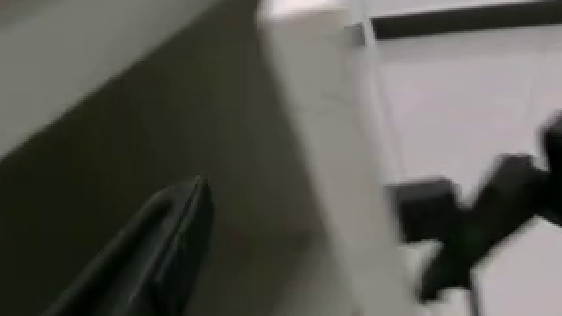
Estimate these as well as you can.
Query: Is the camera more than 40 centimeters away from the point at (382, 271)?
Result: no
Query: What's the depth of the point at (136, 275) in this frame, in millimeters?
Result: about 109 millimeters
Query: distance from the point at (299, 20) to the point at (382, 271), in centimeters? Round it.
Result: about 8 centimeters
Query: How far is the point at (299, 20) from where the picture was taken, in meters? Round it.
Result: about 0.16 meters
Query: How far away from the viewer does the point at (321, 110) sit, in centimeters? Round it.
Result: about 17 centimeters
